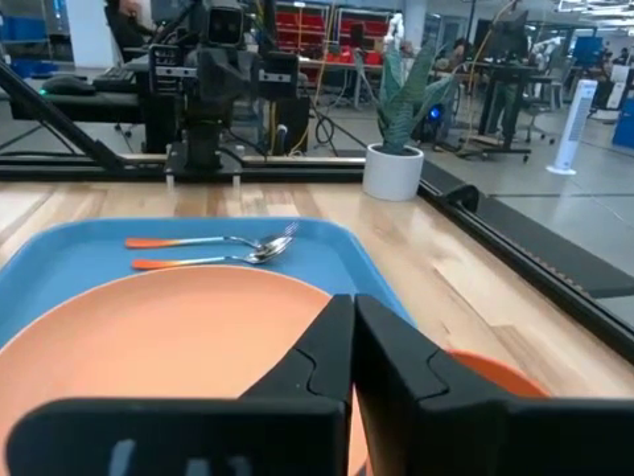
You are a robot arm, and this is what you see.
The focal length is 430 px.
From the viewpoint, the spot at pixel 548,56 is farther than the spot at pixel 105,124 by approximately 378.4 cm.
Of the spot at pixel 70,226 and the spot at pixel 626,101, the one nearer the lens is the spot at pixel 70,226.
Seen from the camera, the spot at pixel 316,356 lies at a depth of 7.2 cm.
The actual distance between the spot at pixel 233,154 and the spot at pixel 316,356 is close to 73.1 cm.
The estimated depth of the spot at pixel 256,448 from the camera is 3.5 cm.
